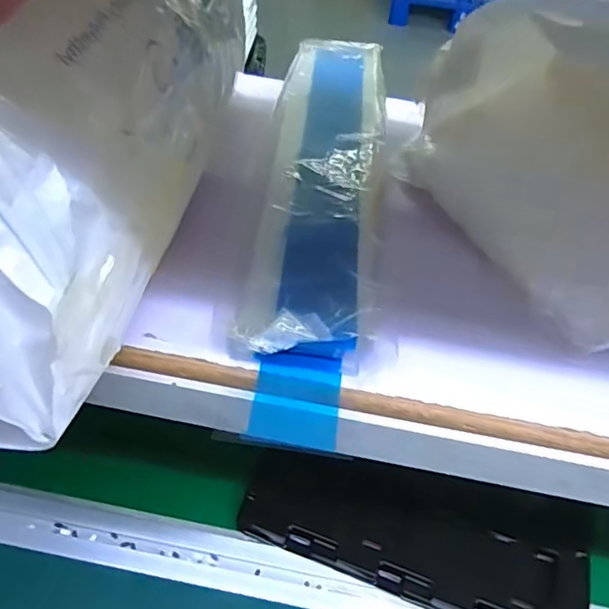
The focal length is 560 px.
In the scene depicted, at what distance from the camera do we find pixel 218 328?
0.943ft

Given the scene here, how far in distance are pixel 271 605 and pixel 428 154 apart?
1.152 feet

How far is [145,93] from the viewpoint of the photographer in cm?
25.6

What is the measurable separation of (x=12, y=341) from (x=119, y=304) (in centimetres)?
5.6

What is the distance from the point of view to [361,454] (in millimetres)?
312

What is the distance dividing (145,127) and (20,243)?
0.299ft

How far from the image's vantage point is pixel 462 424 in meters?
0.28

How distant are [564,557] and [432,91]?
0.38 meters

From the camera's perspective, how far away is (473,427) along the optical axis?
0.916 ft

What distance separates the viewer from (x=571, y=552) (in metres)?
0.45

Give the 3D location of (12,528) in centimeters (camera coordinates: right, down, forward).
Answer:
(-23.2, 17.8, 44.4)

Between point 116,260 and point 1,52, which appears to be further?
point 116,260

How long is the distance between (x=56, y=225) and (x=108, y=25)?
10.0 cm

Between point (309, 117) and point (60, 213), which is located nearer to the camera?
point (60, 213)

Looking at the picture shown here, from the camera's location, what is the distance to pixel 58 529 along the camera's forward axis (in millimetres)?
444

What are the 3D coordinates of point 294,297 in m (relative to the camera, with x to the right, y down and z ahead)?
(-0.005, -0.004, 0.296)

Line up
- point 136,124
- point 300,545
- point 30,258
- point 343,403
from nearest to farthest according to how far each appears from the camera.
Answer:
point 30,258, point 136,124, point 343,403, point 300,545

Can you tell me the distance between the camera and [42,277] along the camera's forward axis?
0.20 metres

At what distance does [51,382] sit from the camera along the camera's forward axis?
8.62 inches

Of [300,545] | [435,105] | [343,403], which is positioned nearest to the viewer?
[343,403]

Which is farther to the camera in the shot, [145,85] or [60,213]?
[145,85]

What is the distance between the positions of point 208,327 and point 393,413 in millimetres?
103

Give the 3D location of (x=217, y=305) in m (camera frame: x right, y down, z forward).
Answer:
(-0.046, 0.001, 0.293)
